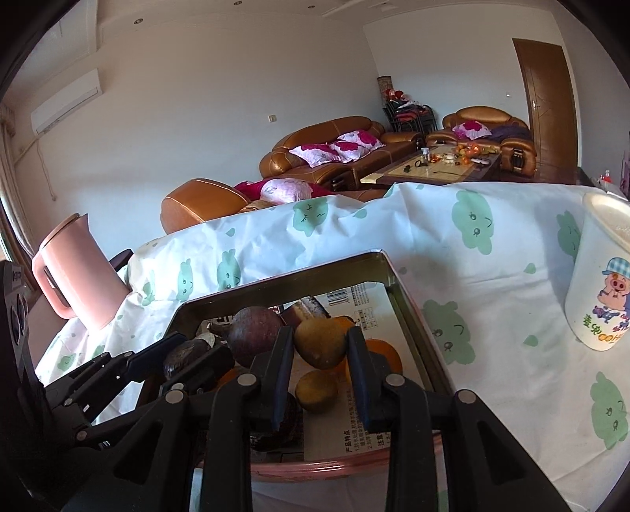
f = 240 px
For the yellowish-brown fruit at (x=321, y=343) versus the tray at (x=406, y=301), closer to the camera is the yellowish-brown fruit.
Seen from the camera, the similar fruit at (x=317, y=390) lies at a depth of 0.131 metres.
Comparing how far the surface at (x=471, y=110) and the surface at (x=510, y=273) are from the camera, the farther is the surface at (x=471, y=110).
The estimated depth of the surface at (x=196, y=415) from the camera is 0.063 metres.
